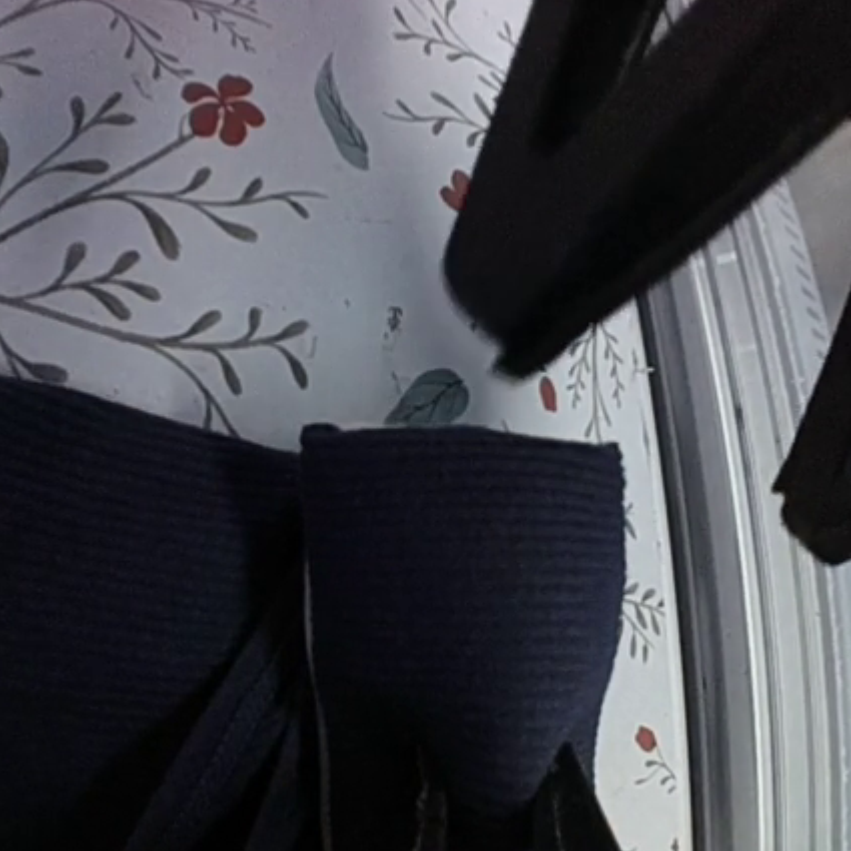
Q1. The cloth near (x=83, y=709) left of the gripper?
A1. yes

